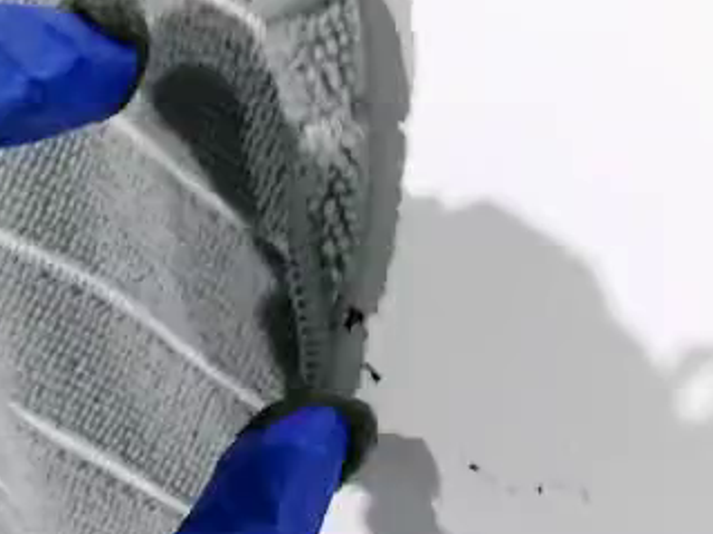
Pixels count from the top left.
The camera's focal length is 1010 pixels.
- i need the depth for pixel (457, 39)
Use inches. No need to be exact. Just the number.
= 5
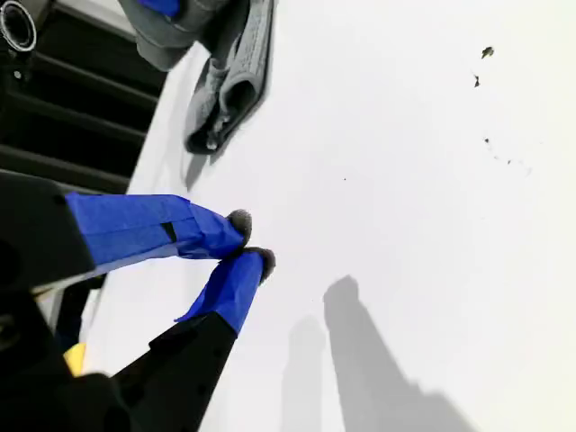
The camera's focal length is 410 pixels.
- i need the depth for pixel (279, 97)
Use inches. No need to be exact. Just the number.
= 10
